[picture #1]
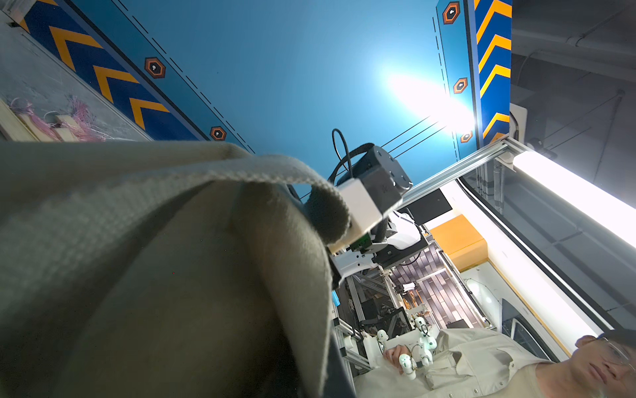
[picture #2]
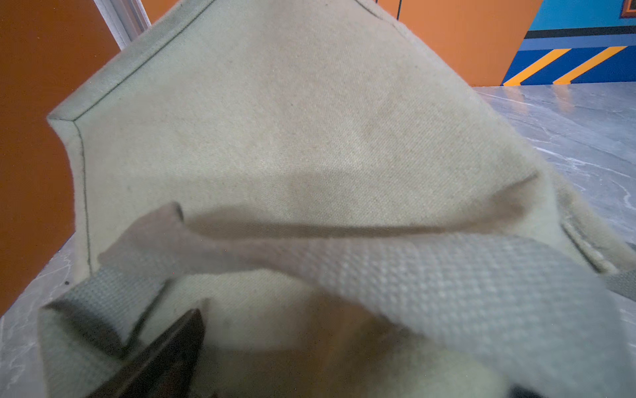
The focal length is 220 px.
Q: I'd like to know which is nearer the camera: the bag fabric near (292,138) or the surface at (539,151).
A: the bag fabric near (292,138)
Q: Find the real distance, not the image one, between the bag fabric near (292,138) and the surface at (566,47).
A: around 52.0 cm
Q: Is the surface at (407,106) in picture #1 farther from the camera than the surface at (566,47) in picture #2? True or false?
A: true
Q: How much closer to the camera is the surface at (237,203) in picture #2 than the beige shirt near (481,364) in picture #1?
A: 71.2 cm
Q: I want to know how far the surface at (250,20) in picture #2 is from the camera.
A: around 13.3 cm
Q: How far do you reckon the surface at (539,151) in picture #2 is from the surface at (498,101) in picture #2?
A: around 13.6 cm
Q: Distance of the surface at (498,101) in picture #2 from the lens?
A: around 37.9 cm
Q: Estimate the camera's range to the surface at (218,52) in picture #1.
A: around 53.6 cm
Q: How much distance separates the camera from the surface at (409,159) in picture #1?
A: around 80.5 cm
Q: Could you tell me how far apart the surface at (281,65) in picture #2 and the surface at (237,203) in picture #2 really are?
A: around 7.3 cm
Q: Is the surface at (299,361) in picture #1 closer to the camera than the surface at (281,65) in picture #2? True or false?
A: true
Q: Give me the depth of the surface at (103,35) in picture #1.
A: around 49.1 cm
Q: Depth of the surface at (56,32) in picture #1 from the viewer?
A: around 47.8 cm
